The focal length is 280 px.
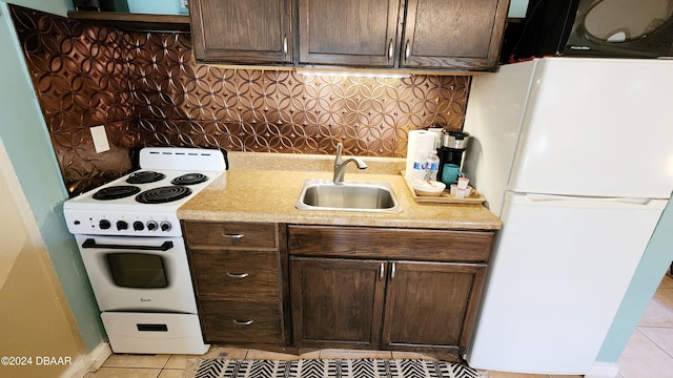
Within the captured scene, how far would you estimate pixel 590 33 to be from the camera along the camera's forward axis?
42.4 inches

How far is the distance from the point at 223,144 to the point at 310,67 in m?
0.85

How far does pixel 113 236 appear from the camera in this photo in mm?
1353

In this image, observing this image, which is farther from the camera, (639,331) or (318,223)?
(639,331)

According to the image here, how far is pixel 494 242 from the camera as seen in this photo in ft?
4.38

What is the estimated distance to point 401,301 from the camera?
4.77 feet

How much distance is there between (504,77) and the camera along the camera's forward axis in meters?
1.32

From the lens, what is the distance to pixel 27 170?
122cm

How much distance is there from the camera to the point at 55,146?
1324 millimetres

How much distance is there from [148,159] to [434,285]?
6.26 ft

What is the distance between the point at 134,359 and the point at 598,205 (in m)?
2.47

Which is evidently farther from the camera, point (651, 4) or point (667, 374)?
point (667, 374)

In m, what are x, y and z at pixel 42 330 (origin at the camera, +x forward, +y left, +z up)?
(1.30, 1.34, -0.65)

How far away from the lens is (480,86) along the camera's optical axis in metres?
1.58

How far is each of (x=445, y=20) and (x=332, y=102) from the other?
0.75 meters

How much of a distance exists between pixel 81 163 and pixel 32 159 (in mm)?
233

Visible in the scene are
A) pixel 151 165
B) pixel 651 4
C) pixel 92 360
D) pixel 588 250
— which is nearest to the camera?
pixel 651 4

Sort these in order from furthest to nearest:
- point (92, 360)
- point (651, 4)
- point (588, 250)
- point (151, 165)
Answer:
point (151, 165)
point (92, 360)
point (588, 250)
point (651, 4)

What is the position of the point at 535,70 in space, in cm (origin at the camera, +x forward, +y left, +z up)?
(110, -77, 46)

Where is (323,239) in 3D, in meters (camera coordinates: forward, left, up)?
(1.33, 0.06, -0.24)

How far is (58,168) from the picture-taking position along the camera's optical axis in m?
1.35

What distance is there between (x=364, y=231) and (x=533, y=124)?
815 mm

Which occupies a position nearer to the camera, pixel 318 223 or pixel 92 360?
pixel 318 223
